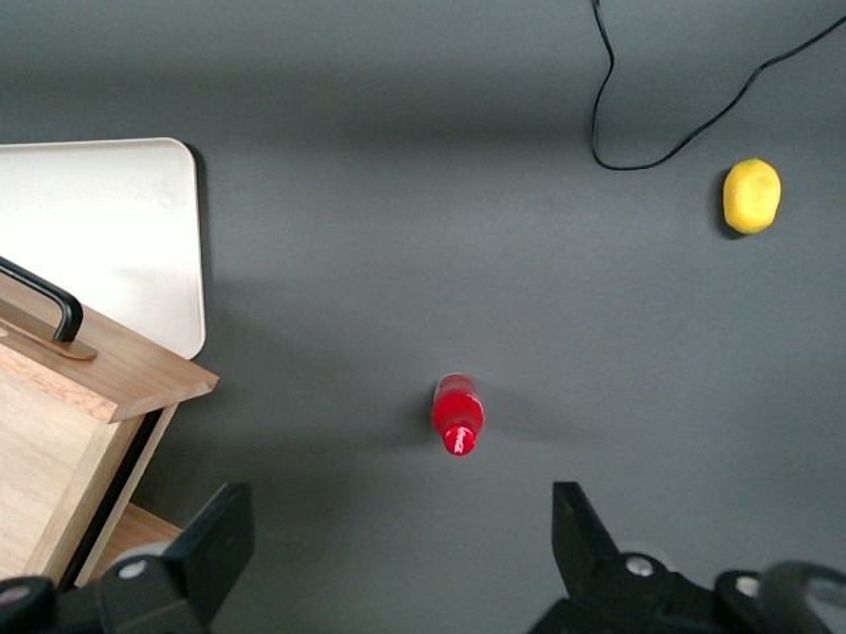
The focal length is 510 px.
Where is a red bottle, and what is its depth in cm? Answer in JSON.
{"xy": [456, 408], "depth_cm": 47.8}
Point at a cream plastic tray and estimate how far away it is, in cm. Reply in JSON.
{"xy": [98, 214], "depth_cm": 61.1}
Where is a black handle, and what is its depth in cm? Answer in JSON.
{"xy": [72, 309], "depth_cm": 35.7}
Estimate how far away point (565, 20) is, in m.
0.583
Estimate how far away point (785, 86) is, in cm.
58.3
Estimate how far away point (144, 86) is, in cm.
59.8
